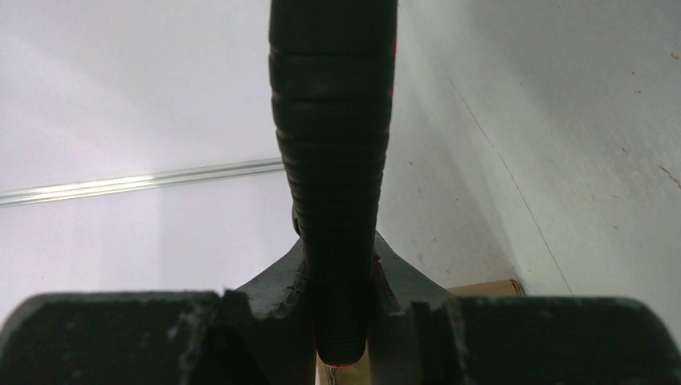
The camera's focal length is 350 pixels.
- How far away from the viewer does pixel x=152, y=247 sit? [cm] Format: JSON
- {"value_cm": 84.6}
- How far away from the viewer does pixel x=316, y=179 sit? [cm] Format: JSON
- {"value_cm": 7.5}
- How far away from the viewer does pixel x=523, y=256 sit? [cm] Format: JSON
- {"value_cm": 19.1}
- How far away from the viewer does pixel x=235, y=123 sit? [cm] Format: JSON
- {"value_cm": 77.7}
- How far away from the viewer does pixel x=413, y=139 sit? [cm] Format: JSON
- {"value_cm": 32.0}
